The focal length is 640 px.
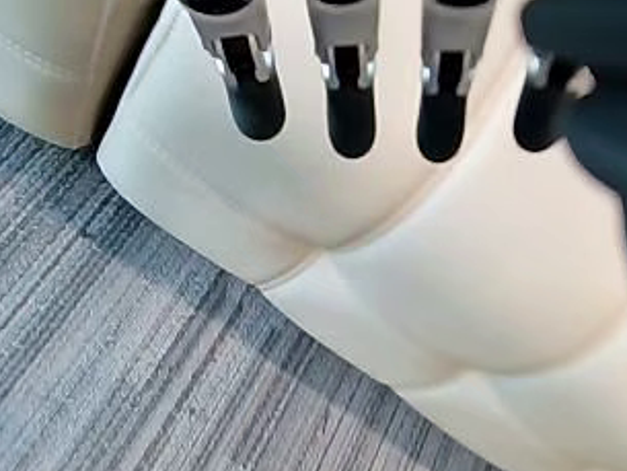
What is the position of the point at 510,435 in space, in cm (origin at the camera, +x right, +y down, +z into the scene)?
(20.3, 20.9, 64.0)

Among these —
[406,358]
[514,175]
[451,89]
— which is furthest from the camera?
[406,358]

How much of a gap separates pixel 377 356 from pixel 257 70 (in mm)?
515

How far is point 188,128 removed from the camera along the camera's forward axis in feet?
1.494

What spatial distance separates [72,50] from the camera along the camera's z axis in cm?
45.0

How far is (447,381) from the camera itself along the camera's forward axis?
24.22 inches

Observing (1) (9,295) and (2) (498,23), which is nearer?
(2) (498,23)

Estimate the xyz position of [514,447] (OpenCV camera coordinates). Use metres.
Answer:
(0.215, 0.230, 0.662)

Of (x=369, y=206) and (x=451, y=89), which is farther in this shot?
(x=369, y=206)

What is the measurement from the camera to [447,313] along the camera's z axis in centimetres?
49.3

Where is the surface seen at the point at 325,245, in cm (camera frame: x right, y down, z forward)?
(1.0, 0.8, 50.0)

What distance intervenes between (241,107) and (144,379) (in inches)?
21.91

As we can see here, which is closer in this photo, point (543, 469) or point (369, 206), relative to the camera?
point (369, 206)

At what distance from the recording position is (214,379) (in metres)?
0.707

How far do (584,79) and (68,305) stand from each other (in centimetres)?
63.8

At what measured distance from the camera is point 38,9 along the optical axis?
418 millimetres

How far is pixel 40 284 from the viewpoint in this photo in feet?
2.197

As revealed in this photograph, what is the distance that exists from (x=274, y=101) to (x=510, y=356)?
390mm

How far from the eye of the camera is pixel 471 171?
0.410 metres

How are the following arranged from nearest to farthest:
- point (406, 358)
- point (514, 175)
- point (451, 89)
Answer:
point (451, 89), point (514, 175), point (406, 358)

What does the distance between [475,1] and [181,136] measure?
364 mm

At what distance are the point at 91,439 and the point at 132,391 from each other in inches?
2.08

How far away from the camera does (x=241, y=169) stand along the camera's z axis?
1.528 feet
